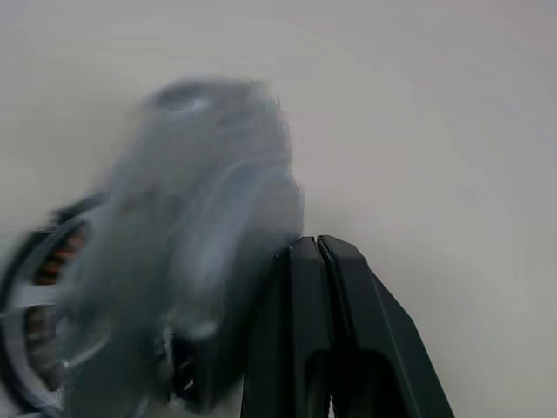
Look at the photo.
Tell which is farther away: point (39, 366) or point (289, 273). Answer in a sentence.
I'd go with point (39, 366).
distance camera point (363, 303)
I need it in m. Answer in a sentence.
It's 0.063 m away.
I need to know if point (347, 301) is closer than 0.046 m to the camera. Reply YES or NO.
NO
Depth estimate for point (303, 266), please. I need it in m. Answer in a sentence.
Its depth is about 0.070 m.
